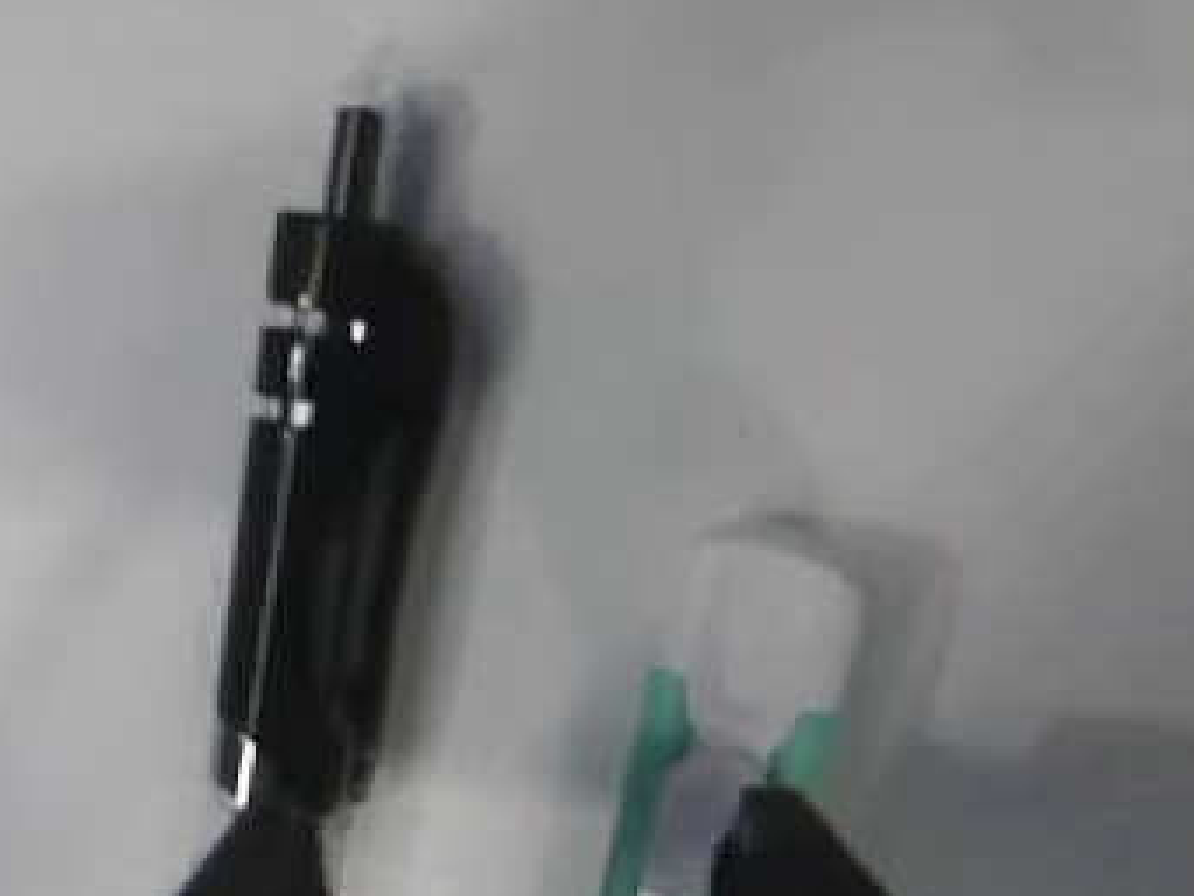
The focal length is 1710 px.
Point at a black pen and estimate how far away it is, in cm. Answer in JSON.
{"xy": [323, 554], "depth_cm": 13.8}
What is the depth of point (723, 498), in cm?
14.2
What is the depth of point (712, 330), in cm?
14.1
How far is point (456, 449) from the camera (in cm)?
14.5
